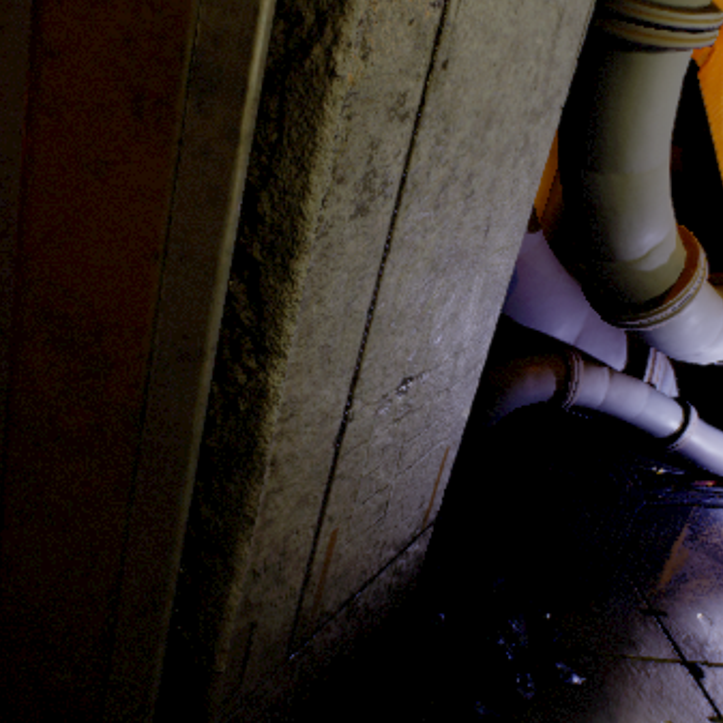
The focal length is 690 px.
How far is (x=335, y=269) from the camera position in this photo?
1208mm

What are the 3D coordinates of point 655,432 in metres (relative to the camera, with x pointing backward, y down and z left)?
(-3.73, 0.39, -1.64)

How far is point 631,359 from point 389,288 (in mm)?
3029

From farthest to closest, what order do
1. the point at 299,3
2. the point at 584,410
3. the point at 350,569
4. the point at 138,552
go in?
1. the point at 584,410
2. the point at 350,569
3. the point at 138,552
4. the point at 299,3

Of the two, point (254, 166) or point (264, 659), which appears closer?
point (254, 166)

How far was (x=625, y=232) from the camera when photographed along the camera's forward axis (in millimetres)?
2299

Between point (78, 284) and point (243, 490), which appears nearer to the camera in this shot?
point (78, 284)

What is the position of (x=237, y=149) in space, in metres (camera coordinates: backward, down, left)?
(-0.92, -0.29, 0.16)

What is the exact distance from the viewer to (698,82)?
342 cm

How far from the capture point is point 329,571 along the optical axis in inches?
69.0

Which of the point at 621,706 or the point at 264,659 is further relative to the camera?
the point at 621,706

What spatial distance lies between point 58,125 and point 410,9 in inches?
22.5

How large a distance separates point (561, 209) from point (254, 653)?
12.7ft

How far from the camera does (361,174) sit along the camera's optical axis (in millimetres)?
1156

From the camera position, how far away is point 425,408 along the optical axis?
6.22 feet

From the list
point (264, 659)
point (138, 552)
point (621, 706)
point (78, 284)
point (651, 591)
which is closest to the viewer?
point (78, 284)

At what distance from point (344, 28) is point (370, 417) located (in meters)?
0.89

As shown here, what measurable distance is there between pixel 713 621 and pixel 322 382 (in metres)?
2.40

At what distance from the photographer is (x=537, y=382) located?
352 centimetres

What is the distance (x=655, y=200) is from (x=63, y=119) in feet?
6.33

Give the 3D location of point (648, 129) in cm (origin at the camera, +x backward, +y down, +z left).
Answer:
(-203, -72, -89)

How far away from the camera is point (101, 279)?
978 mm

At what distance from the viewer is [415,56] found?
1.15 metres
